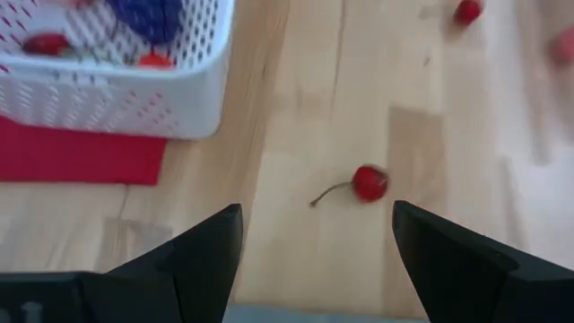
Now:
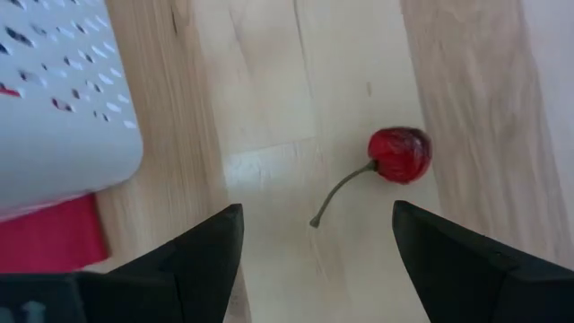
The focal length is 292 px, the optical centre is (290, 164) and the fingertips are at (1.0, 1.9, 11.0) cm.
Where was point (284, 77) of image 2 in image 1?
[316, 122]
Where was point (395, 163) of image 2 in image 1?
[368, 186]
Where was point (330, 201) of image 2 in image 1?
[325, 195]
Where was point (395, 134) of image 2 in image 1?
[371, 171]
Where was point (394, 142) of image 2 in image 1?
[371, 174]
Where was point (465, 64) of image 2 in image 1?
[413, 155]
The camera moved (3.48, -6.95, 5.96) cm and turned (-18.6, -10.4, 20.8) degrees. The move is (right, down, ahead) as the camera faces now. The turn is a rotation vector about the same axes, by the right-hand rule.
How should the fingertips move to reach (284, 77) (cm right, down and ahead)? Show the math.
Same point in image 1: (316, 122)
Lens distortion: small
With the camera's turn undone = (316, 122) rotated by (18.6, 10.4, -20.8) degrees = (338, -3)
Disparity in y = -3 - 77 = -80 px
Pixels from centre = -3 - 164 = -167 px
Depth = (focal length × move down - pixels from centre × move ahead) / disparity = (292 × (-6.95) - (-167) × 5.96) / (-80) = (-2029.4 - (-995.32)) / (-80) = -1034.08 / (-80) = 12.9 cm
Right of the camera = (x - centre x) × depth / focal length = (284 - 290) × 12.9 / 292 = -0.3 cm
Down from the camera = (y - centre y) × depth / focal length = (77 - 164) × 12.9 / 292 = -3.8 cm
Offset = (right, down, depth) - fingertips = (-0.3, -3.8, 12.9) - (1.0, 1.9, 11.0) = (-1.3, -5.7, 1.9) cm
Between the fingers? no
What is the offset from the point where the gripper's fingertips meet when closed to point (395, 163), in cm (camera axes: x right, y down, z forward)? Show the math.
Same point in image 1: (368, 186)
Lens distortion: small
With the camera's turn undone = (368, 186) rotated by (18.6, 10.4, -20.8) degrees = (418, 46)
Disparity in y = 46 - 163 = -117 px
Pixels from centre = 46 - 164 = -118 px
Depth = (focal length × move down - pixels from centre × move ahead) / disparity = (292 × (-6.95) - (-118) × 5.96) / (-117) = (-2029.4 - (-703.28)) / (-117) = -1326.12 / (-117) = 11.3 cm
Right of the camera = (x - centre x) × depth / focal length = (395 - 290) × 11.3 / 292 = 4.1 cm
Down from the camera = (y - centre y) × depth / focal length = (163 - 164) × 11.3 / 292 = 0.0 cm
Offset = (right, down, depth) - fingertips = (4.1, 0.0, 11.3) - (1.0, 1.9, 11.0) = (3.1, -1.9, 0.3) cm
Between the fingers? maybe
